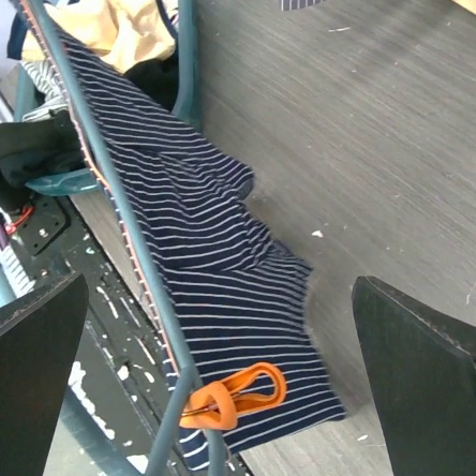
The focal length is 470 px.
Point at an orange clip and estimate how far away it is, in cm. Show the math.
Position in the image: (217, 402)
Endpoints: (222, 380), (239, 416)
Span in the image = √((239 - 222)² + (416 - 380)²) = 40 px
Physical span ≈ 1.5 cm
Distance from the camera = focal length × physical span / span in the image = 470 × 1.5 / 40 = 17.6 cm
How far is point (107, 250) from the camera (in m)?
0.560
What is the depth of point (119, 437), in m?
0.471
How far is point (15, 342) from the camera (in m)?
0.101
